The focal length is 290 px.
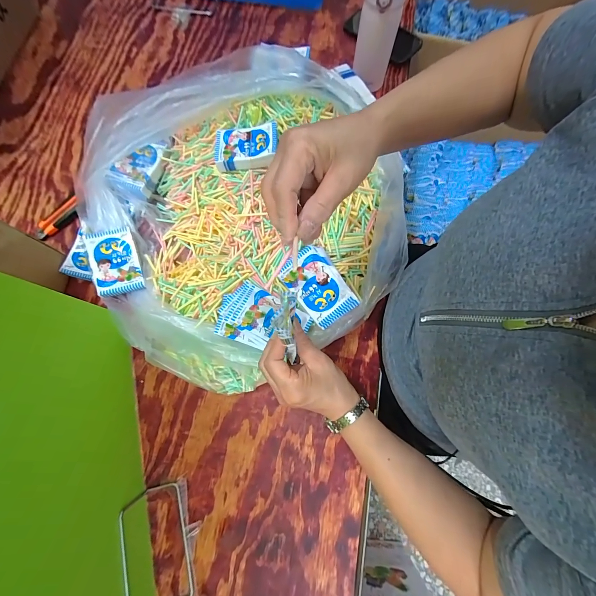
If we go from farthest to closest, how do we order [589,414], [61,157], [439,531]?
[61,157] → [439,531] → [589,414]

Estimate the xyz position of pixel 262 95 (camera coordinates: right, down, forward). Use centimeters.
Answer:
(-6.4, -36.3, 52.7)

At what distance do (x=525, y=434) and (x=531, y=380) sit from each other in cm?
3.5

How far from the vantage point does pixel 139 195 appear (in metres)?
0.528

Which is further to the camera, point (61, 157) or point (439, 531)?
point (61, 157)

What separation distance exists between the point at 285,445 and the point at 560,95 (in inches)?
19.62

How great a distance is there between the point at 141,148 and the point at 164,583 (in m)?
0.693

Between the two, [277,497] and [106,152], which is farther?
[106,152]

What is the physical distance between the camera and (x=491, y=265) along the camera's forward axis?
220mm

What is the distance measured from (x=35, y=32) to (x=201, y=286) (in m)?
0.797

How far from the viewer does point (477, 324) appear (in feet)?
0.724

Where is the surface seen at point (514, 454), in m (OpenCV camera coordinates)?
(0.140, 0.101, 0.190)

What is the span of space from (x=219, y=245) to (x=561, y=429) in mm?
467

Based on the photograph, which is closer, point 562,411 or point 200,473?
point 562,411

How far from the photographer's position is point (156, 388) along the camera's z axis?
0.480 m

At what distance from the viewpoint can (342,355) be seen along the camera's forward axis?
1.588 feet

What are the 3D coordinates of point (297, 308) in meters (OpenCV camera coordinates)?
(-0.001, 0.016, 0.441)

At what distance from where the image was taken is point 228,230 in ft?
1.610

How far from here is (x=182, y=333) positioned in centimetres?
42.5

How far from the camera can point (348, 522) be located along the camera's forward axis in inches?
16.96

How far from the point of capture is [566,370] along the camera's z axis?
0.176m

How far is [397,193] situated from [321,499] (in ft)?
1.592

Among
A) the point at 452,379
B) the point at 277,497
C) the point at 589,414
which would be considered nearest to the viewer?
the point at 589,414
